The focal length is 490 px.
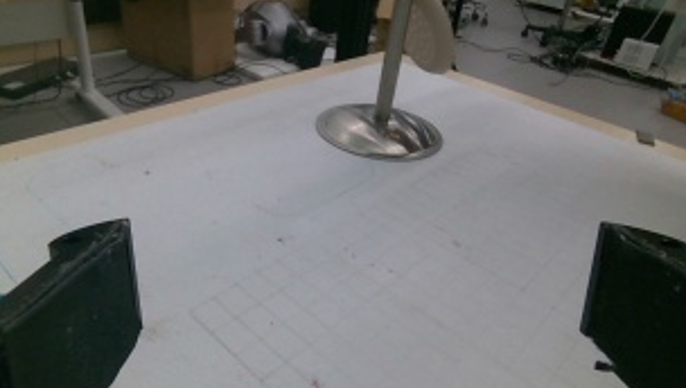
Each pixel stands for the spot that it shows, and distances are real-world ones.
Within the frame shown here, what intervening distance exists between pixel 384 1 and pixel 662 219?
2436 mm

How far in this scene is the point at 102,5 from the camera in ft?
7.691

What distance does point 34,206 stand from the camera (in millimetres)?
382

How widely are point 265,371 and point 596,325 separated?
225 mm

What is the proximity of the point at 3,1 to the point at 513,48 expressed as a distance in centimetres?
305.5

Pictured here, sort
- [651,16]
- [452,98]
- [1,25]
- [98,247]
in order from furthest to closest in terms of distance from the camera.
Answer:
[651,16]
[1,25]
[452,98]
[98,247]

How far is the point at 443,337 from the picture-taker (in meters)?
0.324

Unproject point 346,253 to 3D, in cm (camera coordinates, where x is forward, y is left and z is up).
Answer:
(38.6, -0.2, -4.7)

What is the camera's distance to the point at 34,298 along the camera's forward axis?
5.8 centimetres

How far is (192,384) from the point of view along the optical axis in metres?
0.266

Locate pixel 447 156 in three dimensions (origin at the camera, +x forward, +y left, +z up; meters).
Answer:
(0.556, -0.115, 0.041)

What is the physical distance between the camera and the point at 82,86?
1921 mm

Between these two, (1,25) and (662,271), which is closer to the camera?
(662,271)

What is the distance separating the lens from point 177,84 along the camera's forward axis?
2.242 meters

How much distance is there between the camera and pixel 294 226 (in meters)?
0.407

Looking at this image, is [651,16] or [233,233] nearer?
[233,233]

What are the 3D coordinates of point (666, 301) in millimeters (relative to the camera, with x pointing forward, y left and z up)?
(77, -50, -17)

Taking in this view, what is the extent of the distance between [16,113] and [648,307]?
2206mm

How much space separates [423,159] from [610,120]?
2419 mm

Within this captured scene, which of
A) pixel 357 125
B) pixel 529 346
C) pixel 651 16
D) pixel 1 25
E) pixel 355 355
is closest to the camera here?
pixel 355 355

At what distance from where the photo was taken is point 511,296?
14.53 inches

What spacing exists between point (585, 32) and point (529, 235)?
12.001 ft
